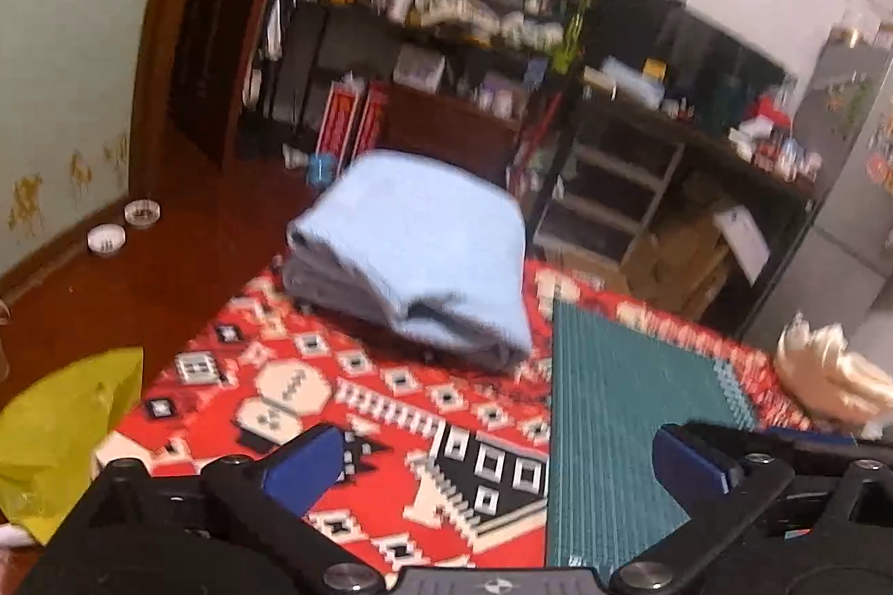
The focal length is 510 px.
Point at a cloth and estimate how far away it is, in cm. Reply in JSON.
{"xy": [392, 251], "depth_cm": 53.7}
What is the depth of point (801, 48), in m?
1.741
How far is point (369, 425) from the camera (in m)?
0.453
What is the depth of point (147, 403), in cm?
35.2
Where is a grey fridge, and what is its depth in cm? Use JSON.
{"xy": [873, 110], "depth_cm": 137.4}
